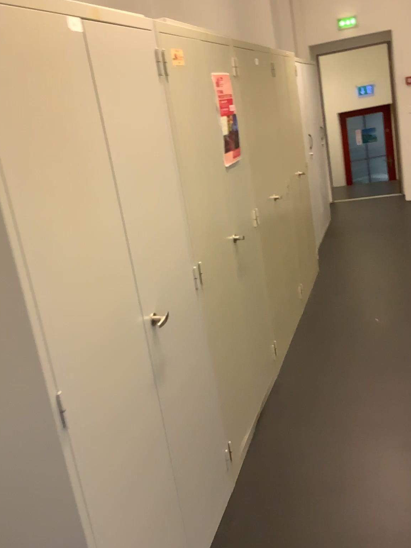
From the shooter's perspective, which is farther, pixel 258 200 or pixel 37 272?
pixel 258 200

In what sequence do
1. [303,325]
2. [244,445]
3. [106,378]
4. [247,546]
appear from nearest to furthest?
[106,378]
[247,546]
[244,445]
[303,325]

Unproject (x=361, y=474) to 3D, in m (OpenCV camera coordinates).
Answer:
(0.64, 0.82, 2.39)

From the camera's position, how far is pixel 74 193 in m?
1.44

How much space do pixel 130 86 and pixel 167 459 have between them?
121cm

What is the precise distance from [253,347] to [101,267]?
5.20ft

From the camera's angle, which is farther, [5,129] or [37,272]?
[37,272]

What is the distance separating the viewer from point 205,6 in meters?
4.29

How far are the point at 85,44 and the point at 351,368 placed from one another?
94.3 inches

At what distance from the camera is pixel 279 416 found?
9.61ft

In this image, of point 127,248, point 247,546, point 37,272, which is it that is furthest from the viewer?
point 247,546

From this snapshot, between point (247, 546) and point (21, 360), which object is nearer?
point (21, 360)

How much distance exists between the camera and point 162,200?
198 centimetres

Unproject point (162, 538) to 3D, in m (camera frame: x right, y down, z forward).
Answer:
(-0.13, 0.82, 1.81)

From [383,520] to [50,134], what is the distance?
5.85ft

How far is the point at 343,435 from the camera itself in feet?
8.79

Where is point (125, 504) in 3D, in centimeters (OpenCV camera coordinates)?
(-22, 63, 160)

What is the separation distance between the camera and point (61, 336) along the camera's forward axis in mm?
1356

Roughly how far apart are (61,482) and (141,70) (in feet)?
4.21

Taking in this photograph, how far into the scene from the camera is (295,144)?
4.94 meters

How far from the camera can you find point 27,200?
126 centimetres

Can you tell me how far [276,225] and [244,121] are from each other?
2.69 feet

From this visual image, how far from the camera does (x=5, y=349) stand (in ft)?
4.14
